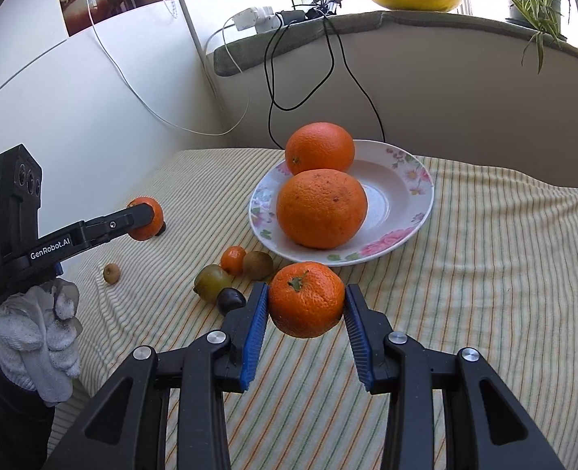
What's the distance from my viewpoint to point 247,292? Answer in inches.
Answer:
8.4 in
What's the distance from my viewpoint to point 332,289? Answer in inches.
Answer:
4.1 in
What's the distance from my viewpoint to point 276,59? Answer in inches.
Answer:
16.7 in
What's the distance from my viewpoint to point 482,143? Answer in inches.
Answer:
13.6 in
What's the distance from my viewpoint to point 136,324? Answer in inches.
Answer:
8.5 in
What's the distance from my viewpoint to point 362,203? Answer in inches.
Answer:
7.3 in
